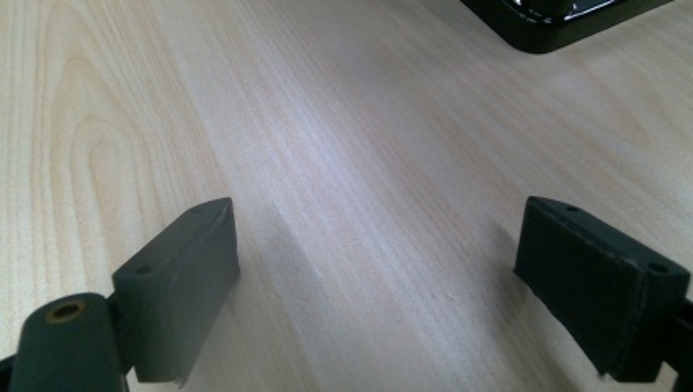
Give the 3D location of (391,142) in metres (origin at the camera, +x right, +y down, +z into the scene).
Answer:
(0.016, -0.018, 0.123)

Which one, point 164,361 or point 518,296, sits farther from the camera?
point 518,296

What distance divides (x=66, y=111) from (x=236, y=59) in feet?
0.218

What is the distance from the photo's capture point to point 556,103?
13.0 centimetres

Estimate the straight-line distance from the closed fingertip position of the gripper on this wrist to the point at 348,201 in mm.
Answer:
9

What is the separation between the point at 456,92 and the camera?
13.4 centimetres

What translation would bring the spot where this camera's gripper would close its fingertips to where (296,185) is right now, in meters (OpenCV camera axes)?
(-0.025, -0.010, 0.004)

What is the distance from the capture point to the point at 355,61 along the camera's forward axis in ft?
0.471

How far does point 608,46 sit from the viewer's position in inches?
5.71

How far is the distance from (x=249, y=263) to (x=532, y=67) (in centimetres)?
12.9

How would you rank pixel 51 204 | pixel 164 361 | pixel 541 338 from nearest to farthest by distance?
pixel 164 361 → pixel 541 338 → pixel 51 204

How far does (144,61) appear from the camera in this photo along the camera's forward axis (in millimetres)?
147

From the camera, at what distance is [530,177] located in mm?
115

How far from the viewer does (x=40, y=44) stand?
15.3 centimetres

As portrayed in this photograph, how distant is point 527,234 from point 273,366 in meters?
0.070

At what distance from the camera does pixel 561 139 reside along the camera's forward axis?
12.3 centimetres

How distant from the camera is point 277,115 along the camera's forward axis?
13.0cm

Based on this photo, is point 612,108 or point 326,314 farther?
point 612,108

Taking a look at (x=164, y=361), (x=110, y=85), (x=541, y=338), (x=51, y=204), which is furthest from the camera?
(x=110, y=85)

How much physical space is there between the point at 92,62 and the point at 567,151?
0.615 ft

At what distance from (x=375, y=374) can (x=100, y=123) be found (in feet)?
0.421

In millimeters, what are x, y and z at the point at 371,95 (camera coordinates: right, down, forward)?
(10, -38, 134)

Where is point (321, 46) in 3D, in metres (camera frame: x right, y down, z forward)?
(-0.010, -0.062, 0.149)

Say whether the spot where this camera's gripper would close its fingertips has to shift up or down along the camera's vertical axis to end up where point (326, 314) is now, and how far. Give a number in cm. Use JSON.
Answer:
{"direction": "down", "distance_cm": 2.6}

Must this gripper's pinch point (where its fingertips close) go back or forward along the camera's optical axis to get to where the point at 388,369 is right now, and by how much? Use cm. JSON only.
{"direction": "back", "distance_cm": 2.3}

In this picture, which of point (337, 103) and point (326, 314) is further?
point (337, 103)
